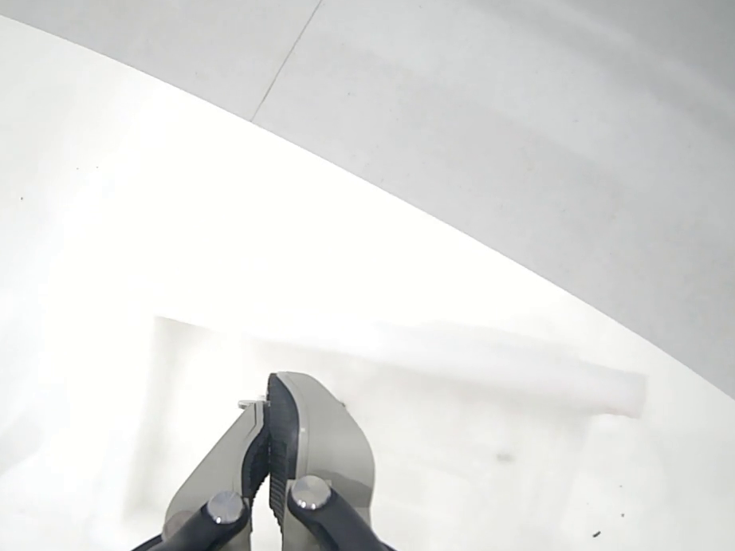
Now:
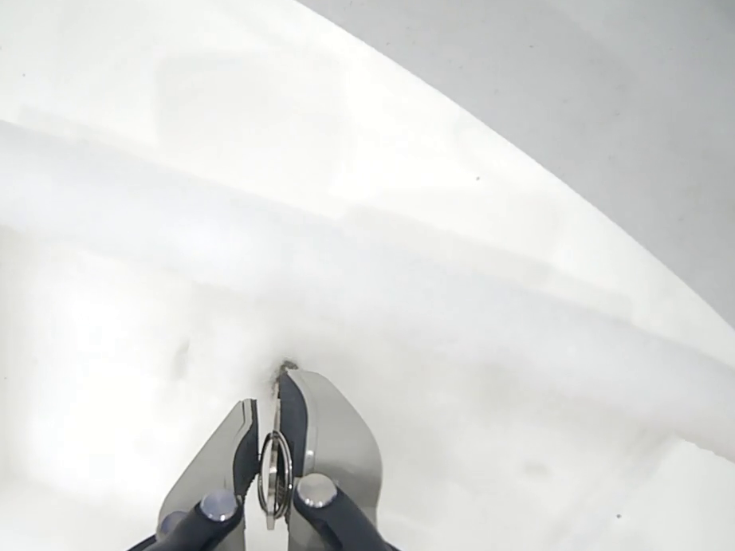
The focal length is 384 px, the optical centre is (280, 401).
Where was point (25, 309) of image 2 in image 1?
[175, 362]
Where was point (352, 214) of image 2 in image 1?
[404, 298]
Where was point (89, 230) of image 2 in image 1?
[229, 309]
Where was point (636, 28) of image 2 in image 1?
[624, 149]
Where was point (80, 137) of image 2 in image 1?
[228, 254]
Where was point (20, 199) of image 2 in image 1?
[183, 290]
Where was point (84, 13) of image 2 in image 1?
[236, 183]
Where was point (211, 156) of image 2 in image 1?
[313, 265]
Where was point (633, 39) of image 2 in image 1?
[622, 158]
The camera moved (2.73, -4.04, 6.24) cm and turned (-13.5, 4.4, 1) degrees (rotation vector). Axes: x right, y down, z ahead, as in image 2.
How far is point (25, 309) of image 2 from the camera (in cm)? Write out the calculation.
Same point in image 1: (175, 362)
Lens distortion: small
Without the rotation = (175, 362) rotated by (13.5, -4.4, -1) degrees = (134, 267)
Shift in x = 134 - 25 = 109 px
Pixels from centre = 134 - 280 = -146 px
Depth = (focal length · move right - pixels from centre · move ahead) / shift = (384 · 2.73 - (-146) · 6.24) / 109 = (1048.32 - (-911.04)) / 109 = 1959.36 / 109 = 18.0 cm
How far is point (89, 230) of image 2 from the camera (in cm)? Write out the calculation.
Same point in image 1: (229, 309)
Lens distortion: small
Without the rotation = (229, 309) rotated by (13.5, -4.4, -1) degrees = (190, 205)
Shift in x = 190 - 89 = 101 px
Pixels from centre = 190 - 280 = -90 px
Depth = (focal length · move right - pixels from centre · move ahead) / shift = (384 · 2.73 - (-90) · 6.24) / 101 = (1048.32 - (-561.6)) / 101 = 1609.92 / 101 = 15.9 cm
